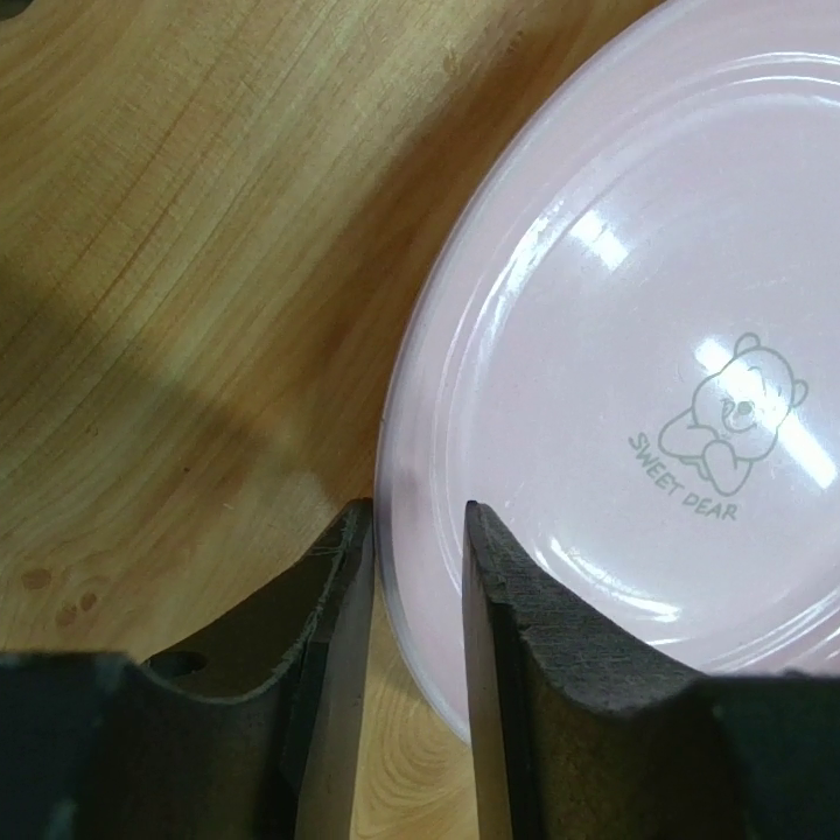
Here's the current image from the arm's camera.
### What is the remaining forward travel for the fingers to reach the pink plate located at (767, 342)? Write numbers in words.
Five centimetres.

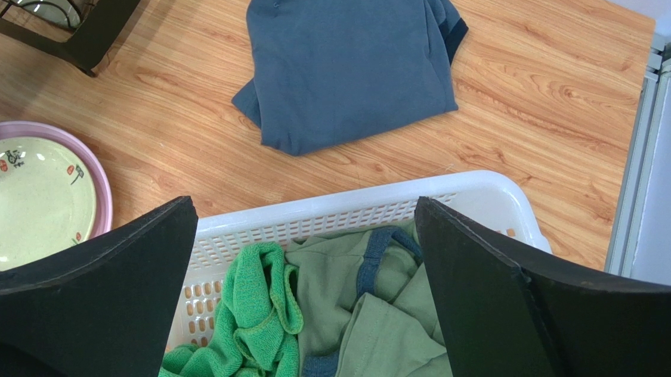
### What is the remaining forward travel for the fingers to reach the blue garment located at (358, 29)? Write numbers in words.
Thirty centimetres.

